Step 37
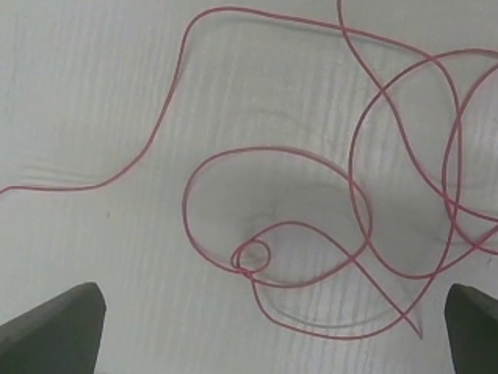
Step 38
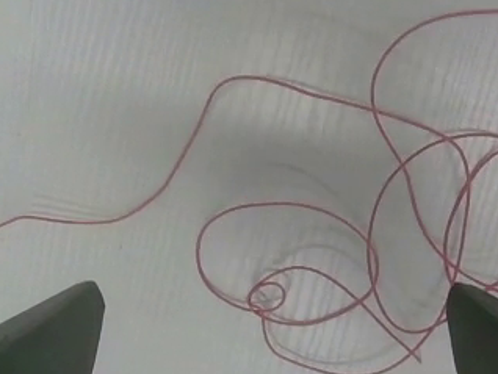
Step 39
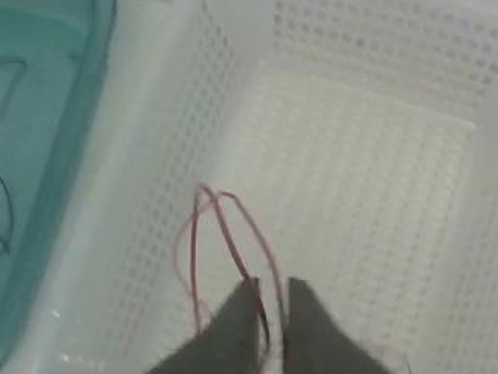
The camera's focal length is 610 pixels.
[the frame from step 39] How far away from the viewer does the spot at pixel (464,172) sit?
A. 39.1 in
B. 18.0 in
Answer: B.
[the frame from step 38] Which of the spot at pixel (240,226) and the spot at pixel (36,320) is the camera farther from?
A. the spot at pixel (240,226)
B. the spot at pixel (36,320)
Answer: A.
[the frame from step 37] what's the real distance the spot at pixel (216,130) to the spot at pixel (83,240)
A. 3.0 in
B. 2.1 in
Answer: A.
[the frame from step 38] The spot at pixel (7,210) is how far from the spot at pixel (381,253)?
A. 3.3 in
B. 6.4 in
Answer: B.
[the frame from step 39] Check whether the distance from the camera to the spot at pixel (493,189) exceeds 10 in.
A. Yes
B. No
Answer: A.
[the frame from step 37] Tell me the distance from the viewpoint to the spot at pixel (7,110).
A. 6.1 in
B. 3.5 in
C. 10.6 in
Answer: C.
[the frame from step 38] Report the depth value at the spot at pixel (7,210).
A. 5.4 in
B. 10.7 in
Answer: B.
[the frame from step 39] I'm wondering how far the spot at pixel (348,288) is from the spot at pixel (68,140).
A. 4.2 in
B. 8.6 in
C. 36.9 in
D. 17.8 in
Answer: B.
